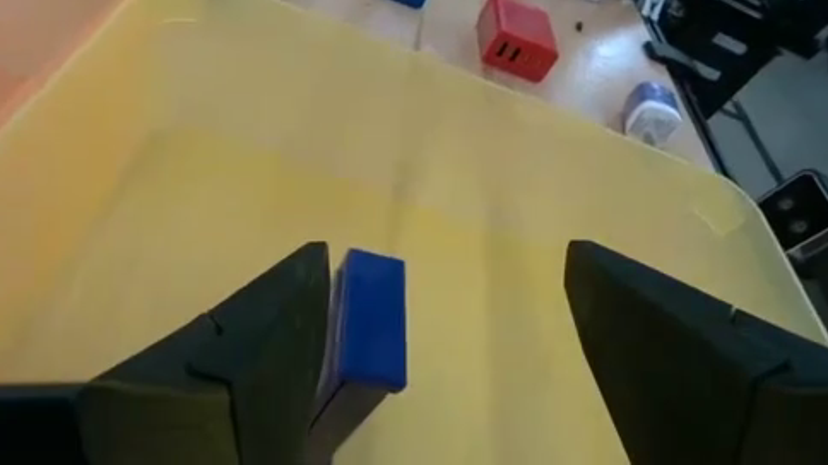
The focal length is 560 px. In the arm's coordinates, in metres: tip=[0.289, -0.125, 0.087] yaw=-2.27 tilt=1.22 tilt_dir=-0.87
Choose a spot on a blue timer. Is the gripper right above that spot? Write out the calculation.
Blue timer: pixel (366, 323)
Going straight down, the gripper lands at: (389, 327)
Offset right in the picture ≈ -0.005 m
Offset up in the picture ≈ 0.000 m
Picture right, in the arm's axes = (cos(yaw), sin(yaw)) = (cos(-2.27), sin(-2.27)) = (-0.644, -0.765)
Picture up, in the arm's axes = (-sin(yaw), cos(yaw)) = (0.765, -0.644)
Move = offset right × picture right + offset up × picture up = -0.005 × (-0.644, -0.765) + 0.000 × (0.765, -0.644) = (0.003, 0.004) m
New position = tip + move = (0.289, -0.125) + (0.003, 0.004) = (0.292, -0.121) m
Length of the move = √(0.003² + 0.004²) = 0.005 m
Lined up (within 0.02 m)? 0.005 < 0.02, so yes
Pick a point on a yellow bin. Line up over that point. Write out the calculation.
Yellow bin: pixel (529, 219)
Going straight down, the gripper lands at: (389, 327)
Offset right in the picture ≈ 0.090 m
Offset up in the picture ≈ 0.104 m
Picture right, in the arm's axes = (cos(yaw), sin(yaw)) = (cos(-2.27), sin(-2.27)) = (-0.644, -0.765)
Picture up, in the arm's axes = (-sin(yaw), cos(yaw)) = (0.765, -0.644)
Move = offset right × picture right + offset up × picture up = 0.090 × (-0.644, -0.765) + 0.104 × (0.765, -0.644) = (0.022, -0.136) m
New position = tip + move = (0.289, -0.125) + (0.022, -0.136) = (0.311, -0.261) m
Length of the move = √(0.022² + (-0.136)²) = 0.138 m
Lined up already (within 0.02 m)? 0.138 ≥ 0.02, so no
